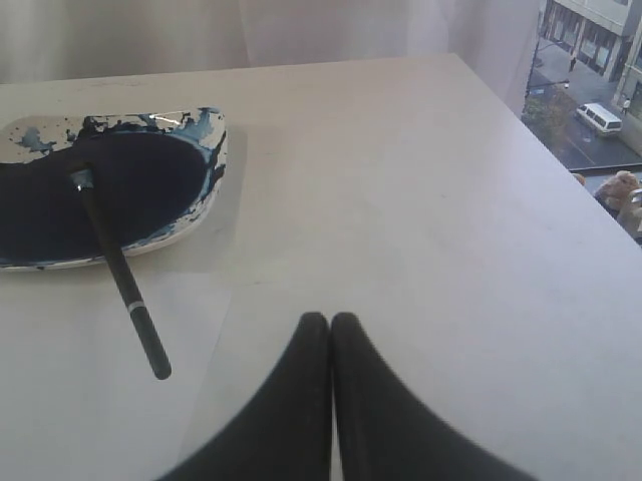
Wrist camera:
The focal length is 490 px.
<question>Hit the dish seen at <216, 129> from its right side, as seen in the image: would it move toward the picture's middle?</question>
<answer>no</answer>
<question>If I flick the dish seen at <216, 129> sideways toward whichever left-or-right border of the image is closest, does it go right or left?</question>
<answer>left</answer>
